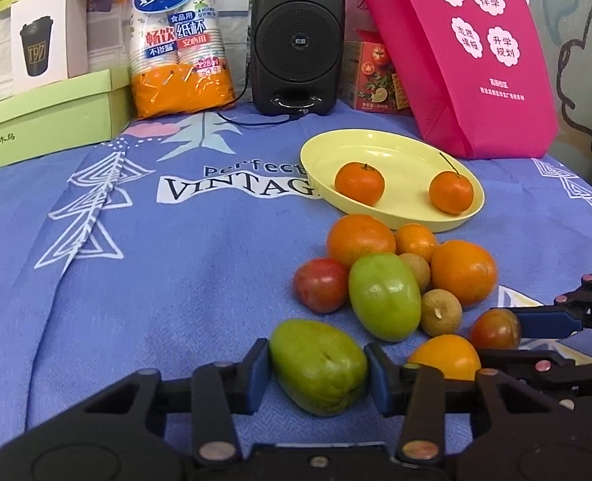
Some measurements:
The distance between the lens and the surface at (492, 18) is 16.5 inches.
The z-distance from the camera to the surface at (476, 257) is 7.3 inches.
The surface at (211, 397) is at a depth of 3.2 inches.
The surface at (414, 370) is at a depth of 3.9 inches.
Of the surface at (259, 80) and the surface at (335, 341), the camera is closer to the surface at (335, 341).
